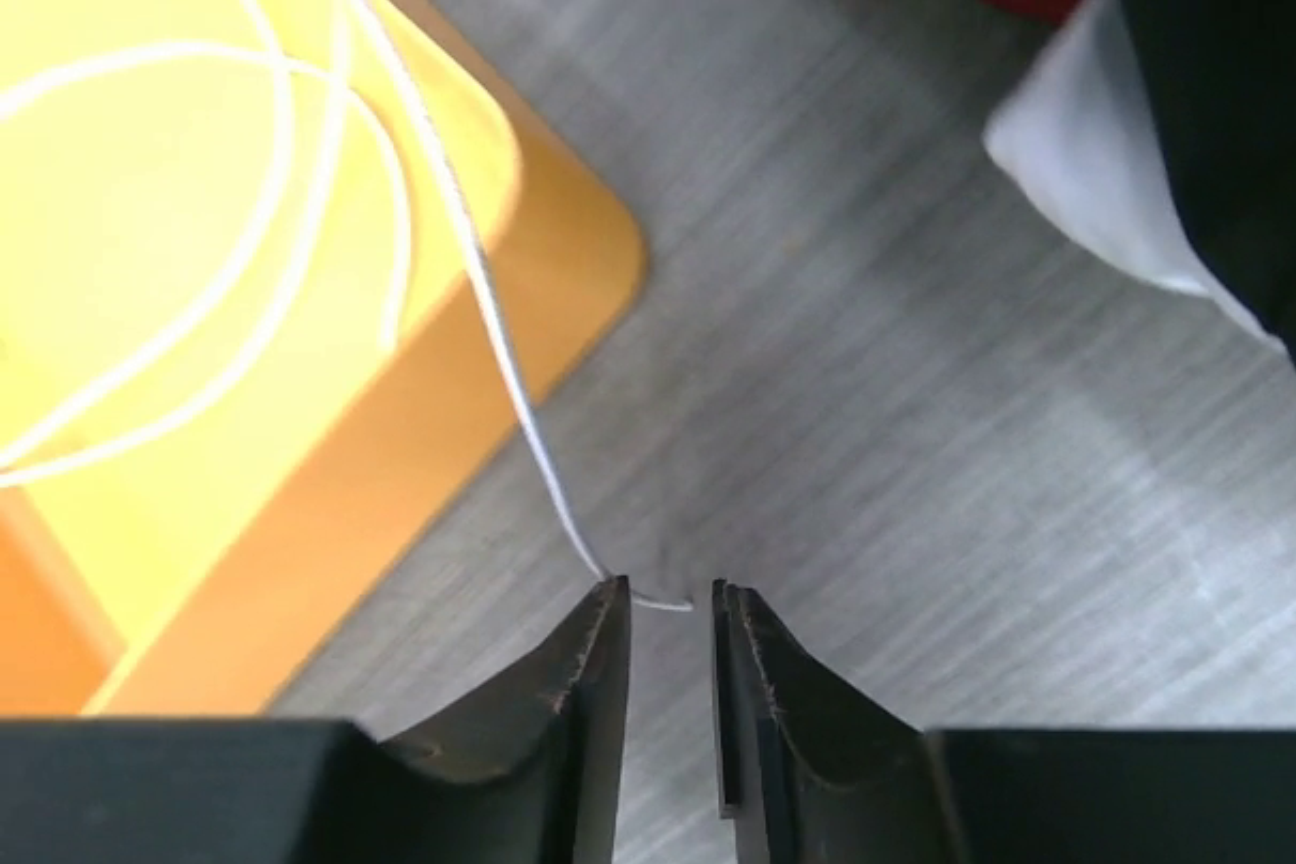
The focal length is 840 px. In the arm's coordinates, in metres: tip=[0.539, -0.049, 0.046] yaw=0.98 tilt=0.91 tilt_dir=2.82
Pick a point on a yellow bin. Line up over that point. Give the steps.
Yellow bin: at (159, 535)
Spot straight below the gripper: (711, 595)
Offset right in the image ≈ -0.145 m
Offset up in the image ≈ 0.009 m
Image right, in the arm's axes = (cos(yaw), sin(yaw)) = (cos(0.98), sin(0.98)) = (0.557, 0.830)
Image up, in the arm's axes = (-sin(yaw), cos(yaw)) = (-0.830, 0.557)
Move = offset right * image right + offset up * image up = -0.145 * (0.557, 0.830) + 0.009 * (-0.830, 0.557) = (-0.088, -0.115) m
New position = tip + move = (0.539, -0.049) + (-0.088, -0.115) = (0.451, -0.164) m
Distance to move = sqrt((-0.088)^2 + (-0.115)^2) = 0.145 m
Already lined up (within 0.02 m)? 0.145 >= 0.02, so no
